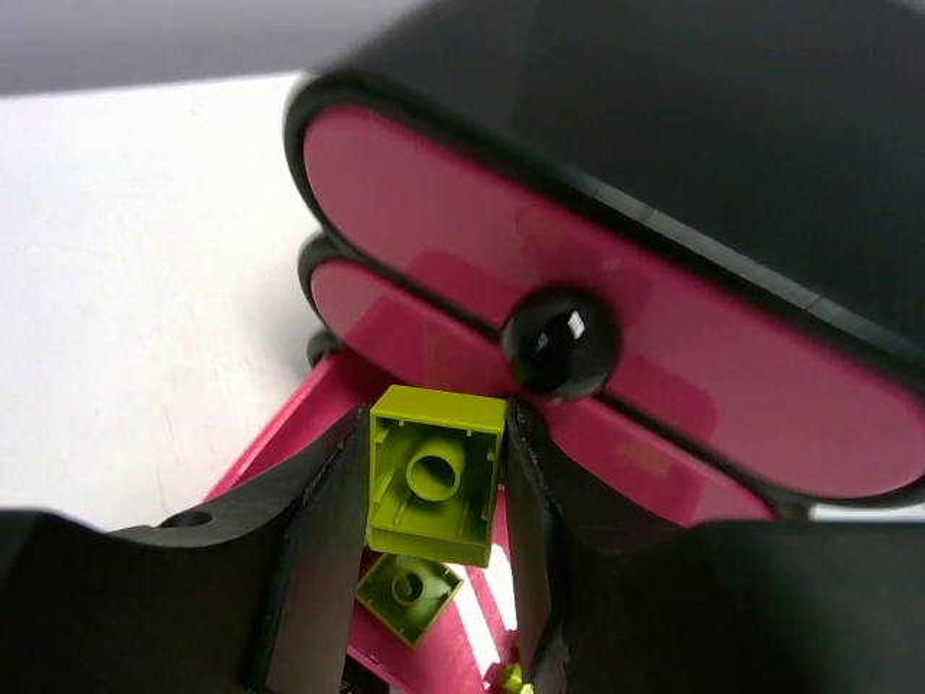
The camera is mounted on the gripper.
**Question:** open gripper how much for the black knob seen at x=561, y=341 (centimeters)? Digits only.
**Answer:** 2.8

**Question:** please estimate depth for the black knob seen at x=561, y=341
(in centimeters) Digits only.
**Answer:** 12.8

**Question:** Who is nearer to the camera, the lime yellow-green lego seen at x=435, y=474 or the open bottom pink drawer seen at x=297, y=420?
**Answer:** lime yellow-green lego

